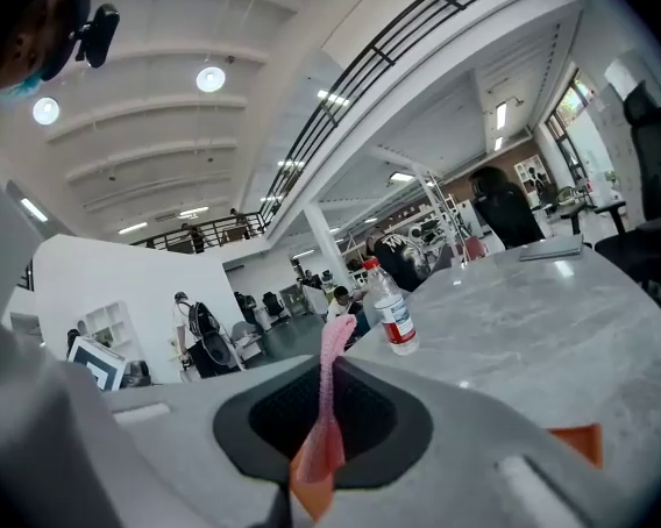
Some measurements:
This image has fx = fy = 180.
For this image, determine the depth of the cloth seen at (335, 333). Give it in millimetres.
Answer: 101 mm.
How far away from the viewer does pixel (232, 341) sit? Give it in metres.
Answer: 2.543 m.
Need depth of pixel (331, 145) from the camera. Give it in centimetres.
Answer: 245.9 cm.
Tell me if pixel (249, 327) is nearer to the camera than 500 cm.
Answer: Yes.
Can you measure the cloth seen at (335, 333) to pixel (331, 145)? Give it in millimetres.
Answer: 3018 mm.
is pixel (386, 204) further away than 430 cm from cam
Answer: No.
